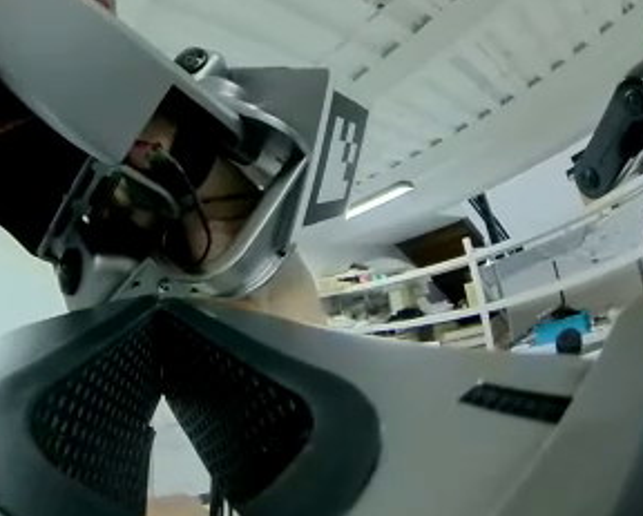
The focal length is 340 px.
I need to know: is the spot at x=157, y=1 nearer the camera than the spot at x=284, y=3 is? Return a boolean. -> True
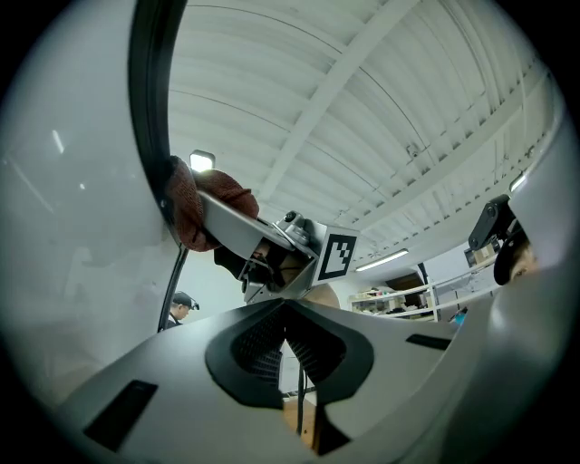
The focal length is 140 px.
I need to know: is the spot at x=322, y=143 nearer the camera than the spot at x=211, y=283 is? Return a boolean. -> True
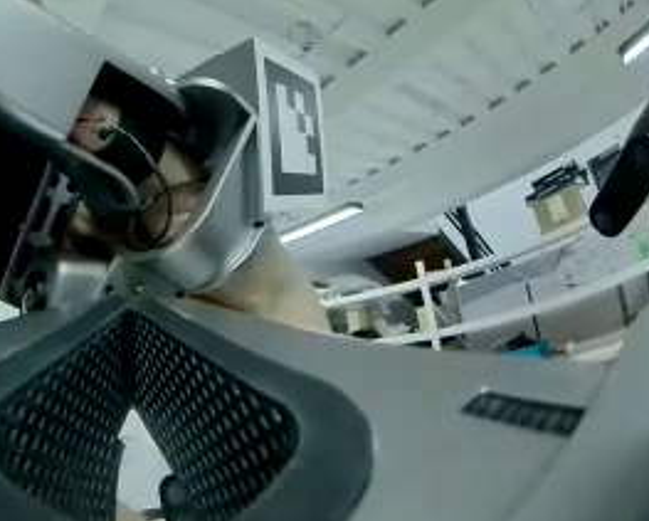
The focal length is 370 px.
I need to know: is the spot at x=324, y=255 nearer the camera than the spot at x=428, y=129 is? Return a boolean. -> False
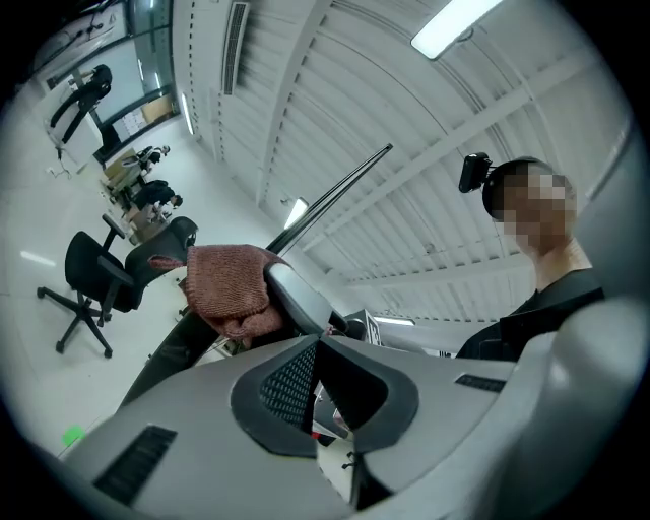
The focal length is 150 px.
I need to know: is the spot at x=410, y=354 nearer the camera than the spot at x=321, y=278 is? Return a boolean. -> True
